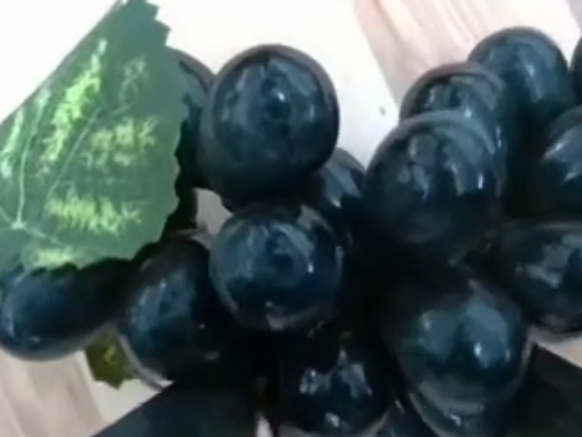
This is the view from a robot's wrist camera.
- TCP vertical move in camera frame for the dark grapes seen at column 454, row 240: up
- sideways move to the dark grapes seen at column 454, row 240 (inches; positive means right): 0.4
